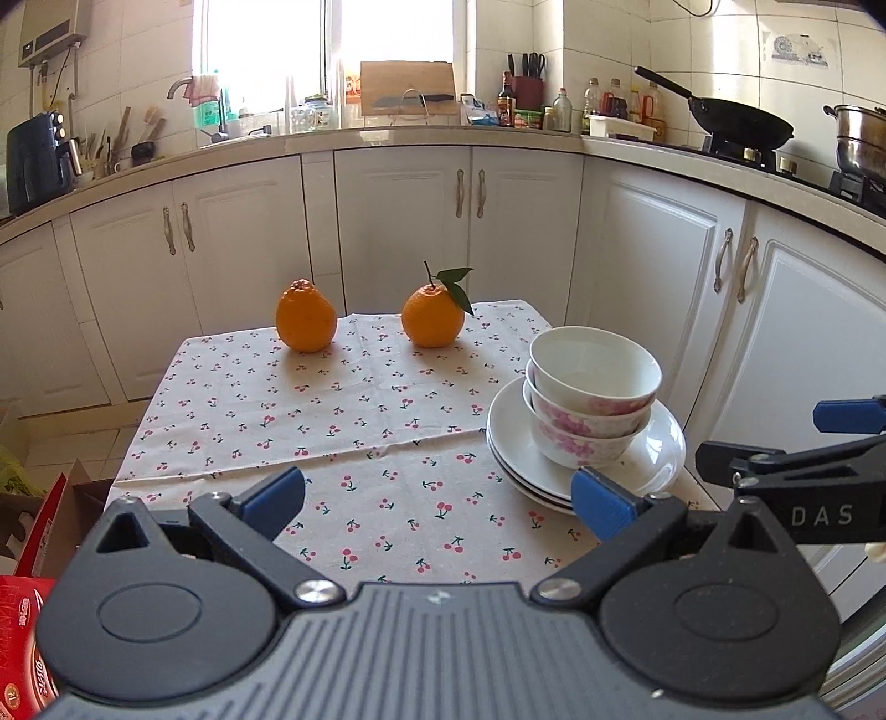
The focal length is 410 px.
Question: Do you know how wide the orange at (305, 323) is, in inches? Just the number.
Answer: 3.6

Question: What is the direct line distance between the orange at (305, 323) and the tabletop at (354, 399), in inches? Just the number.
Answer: 5.0

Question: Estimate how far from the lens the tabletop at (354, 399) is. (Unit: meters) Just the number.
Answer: 0.450

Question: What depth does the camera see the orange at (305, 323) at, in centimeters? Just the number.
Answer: 49.8

